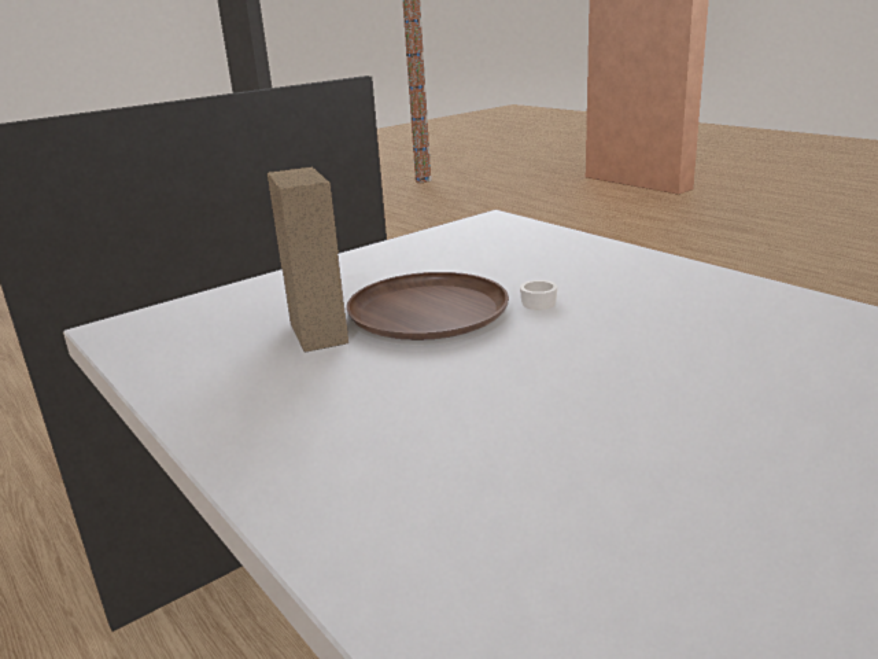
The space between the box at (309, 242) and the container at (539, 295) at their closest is 179 millimetres.
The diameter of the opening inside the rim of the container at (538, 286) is 29 millimetres.
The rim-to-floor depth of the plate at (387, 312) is 12 millimetres.
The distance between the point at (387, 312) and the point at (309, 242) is 132 millimetres.
